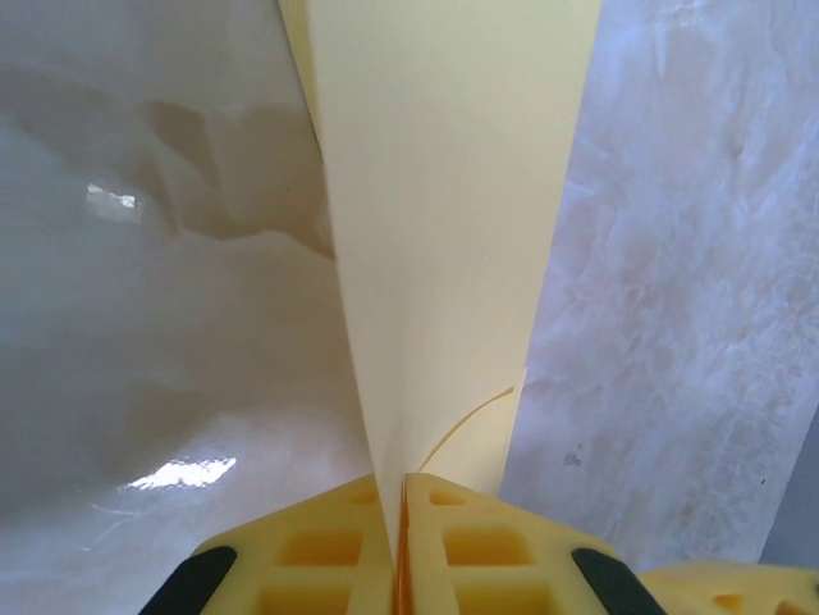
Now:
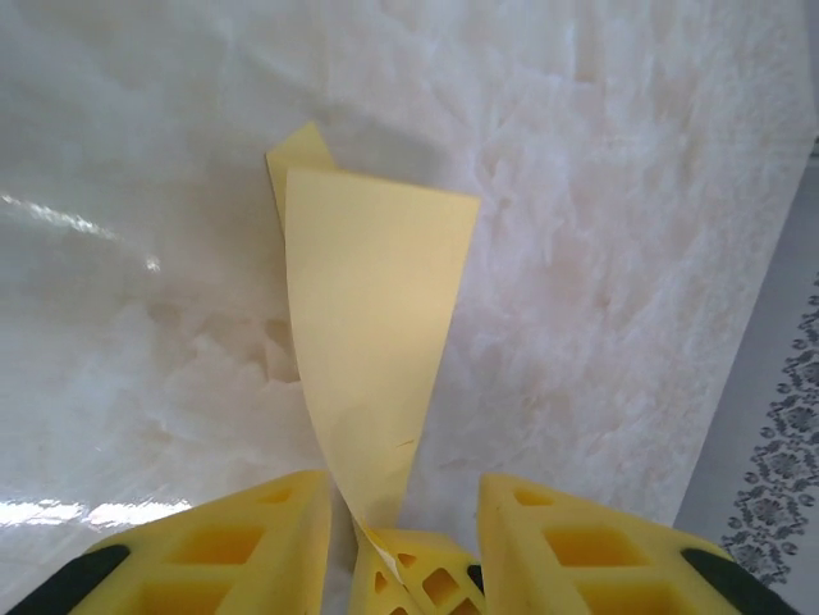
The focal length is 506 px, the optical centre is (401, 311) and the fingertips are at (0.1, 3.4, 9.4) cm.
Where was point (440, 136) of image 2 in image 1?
out of view
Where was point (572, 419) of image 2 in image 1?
[690, 323]
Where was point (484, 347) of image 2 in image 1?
[571, 204]
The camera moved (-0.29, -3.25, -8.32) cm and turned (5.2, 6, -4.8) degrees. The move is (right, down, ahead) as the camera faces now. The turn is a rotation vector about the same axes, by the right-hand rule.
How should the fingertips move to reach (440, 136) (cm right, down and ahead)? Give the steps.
In image 1: out of view, so can't triangulate
Depth ≈ 19.2 cm
Right of the camera = (x - centre x) * depth / focal length = (440 - 401) * 19.2 / 506 = 1.5 cm
Down from the camera = (y - centre y) * depth / focal length = (136 - 311) * 19.2 / 506 = -6.6 cm
Offset = (right, down, depth) - fingertips = (1.5, -6.6, 19.2) - (0.1, 3.4, 9.4) = (1.4, -10.0, 9.8) cm
Would the fingertips close on that exact spot? no
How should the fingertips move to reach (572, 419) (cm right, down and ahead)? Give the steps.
In image 1: (690, 323)
Lens distortion: small
Corrected for the turn = (690, 323) rotated by (-5.2, -6, 4.8) degrees = (622, 388)
Parallax in x = 622 - 572 = 50 px
Pixels from centre = 622 - 401 = 221 px
Depth = (focal length * move right - pixels from centre * move ahead) / parallax = (506 * (-0.29) - 221 * (-8.32)) / 50 = (-146.74 - (-1838.72)) / 50 = 1691.98 / 50 = 33.8 cm
Right of the camera = (x - centre x) * depth / focal length = (572 - 401) * 33.8 / 506 = 11.4 cm
Down from the camera = (y - centre y) * depth / focal length = (419 - 311) * 33.8 / 506 = 7.2 cm
Offset = (right, down, depth) - fingertips = (11.4, 7.2, 33.8) - (0.1, 3.4, 9.4) = (11.3, 3.8, 24.4) cm
Would the fingertips close on that exact spot? no
